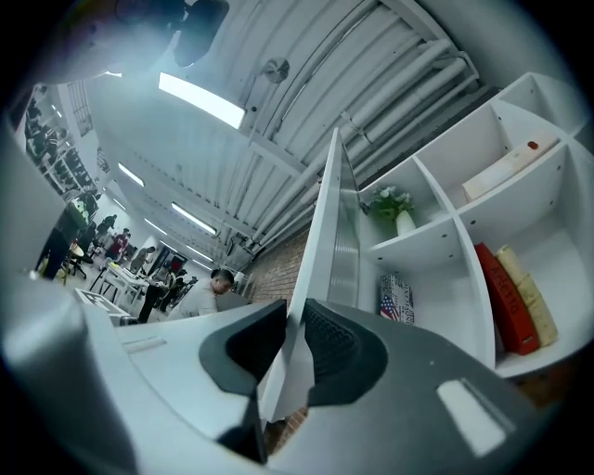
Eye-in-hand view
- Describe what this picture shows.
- A fisheye view from a gripper with dark fingers shows a white shelving unit on the right and a busy indoor workspace with people on the left, under a white ceiling with pipes and lights.
- what depth is the spot at pixel (222, 250) at
I need it in metres.
- The depth at the spot at pixel (222, 250) is 4.37 m.
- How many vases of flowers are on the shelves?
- One
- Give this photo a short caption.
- Gripper beside white shelves in a workspace
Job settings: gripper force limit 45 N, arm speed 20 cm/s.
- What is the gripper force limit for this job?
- 45 N
- Tell me the distance between the camera and the small potted plant at (401, 212). I need it in metres.
- The small potted plant at (401, 212) lies at roughly 0.47 m from the camera.
- Is the spot at pixel (255, 160) nearer than 3.9 m to the camera or not?
- yes
